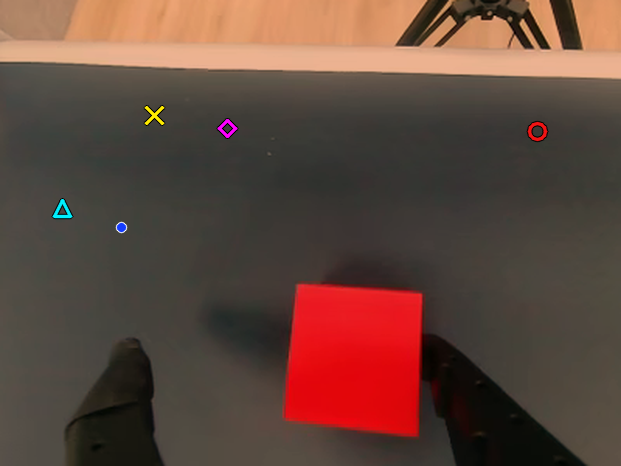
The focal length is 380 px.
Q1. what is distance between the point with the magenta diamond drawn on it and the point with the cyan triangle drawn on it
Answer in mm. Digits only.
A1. 58

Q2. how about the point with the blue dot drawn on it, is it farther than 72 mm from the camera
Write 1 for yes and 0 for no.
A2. 1

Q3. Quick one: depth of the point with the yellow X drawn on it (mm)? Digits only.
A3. 119

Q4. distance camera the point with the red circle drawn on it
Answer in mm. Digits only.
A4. 98

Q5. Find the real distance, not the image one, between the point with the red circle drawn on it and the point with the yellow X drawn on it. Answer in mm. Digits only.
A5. 113

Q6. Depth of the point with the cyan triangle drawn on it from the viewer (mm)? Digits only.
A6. 127

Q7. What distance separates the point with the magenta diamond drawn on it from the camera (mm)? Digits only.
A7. 115

